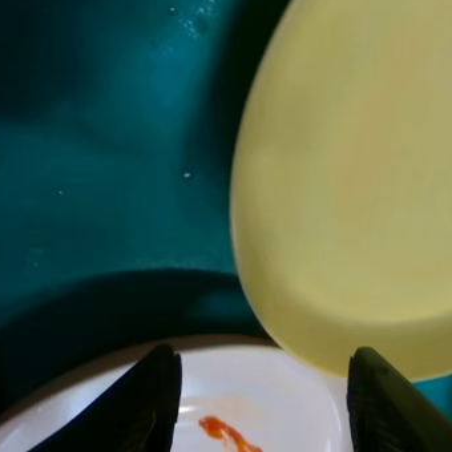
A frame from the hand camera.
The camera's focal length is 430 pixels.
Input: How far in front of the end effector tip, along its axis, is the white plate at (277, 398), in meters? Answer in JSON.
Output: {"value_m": 0.052}
